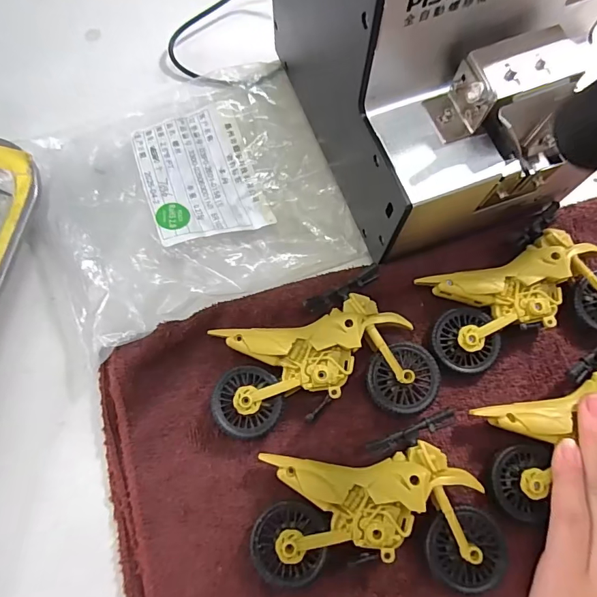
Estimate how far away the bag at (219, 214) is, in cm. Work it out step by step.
Endpoints: (40, 264), (323, 156)
Real size ≈ 18.7 cm
Size in pixels = √((323 - 40)² + (264 - 156)²) = 303 px
Focal length ≈ 420 px
Depth = focal length × real size / size in pixels = 420 × 18.7 / 303 = 25.9 cm
